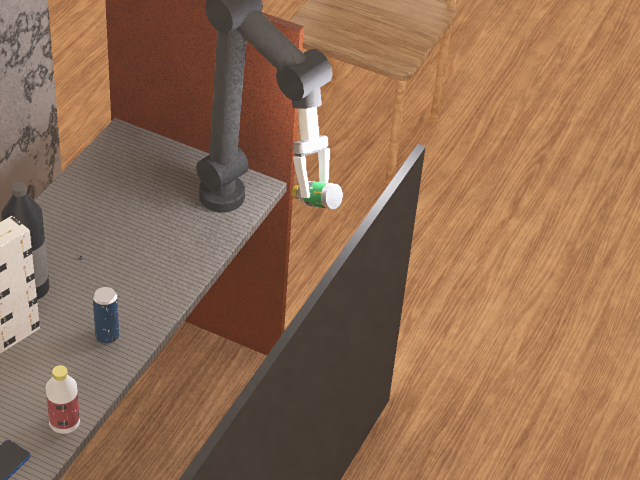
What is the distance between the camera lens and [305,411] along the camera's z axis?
10.865ft

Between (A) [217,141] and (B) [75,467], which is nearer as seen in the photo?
(A) [217,141]

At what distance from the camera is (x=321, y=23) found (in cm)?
455.6

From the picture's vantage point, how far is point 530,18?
543.3cm

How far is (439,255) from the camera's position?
14.816 ft

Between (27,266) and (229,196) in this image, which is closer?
(27,266)

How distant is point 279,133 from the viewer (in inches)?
142.32

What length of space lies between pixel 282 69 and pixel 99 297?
2.100ft

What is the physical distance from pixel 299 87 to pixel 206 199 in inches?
18.67

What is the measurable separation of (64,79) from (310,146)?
192.0cm

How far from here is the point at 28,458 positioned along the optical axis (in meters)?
3.05

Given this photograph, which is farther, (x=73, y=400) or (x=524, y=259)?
(x=524, y=259)

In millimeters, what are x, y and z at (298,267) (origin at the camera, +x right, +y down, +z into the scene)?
(-64, 82, 4443)

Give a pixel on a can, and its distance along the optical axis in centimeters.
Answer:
[106,315], 322.7 centimeters

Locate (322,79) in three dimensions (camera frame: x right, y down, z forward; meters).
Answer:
(0.006, -0.356, 3.293)

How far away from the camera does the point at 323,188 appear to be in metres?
3.33

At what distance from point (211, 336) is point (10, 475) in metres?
1.26

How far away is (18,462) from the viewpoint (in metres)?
3.04
